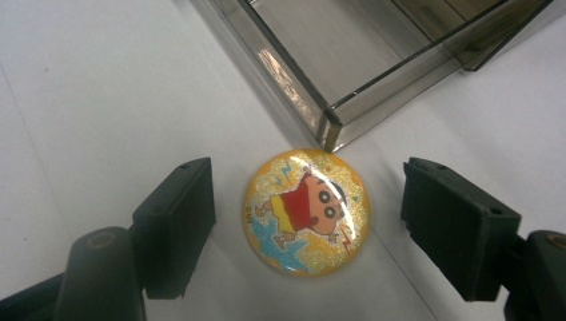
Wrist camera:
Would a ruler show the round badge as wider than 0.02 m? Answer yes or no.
Yes.
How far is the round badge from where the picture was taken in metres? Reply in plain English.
The round badge lies at roughly 0.098 m from the camera.
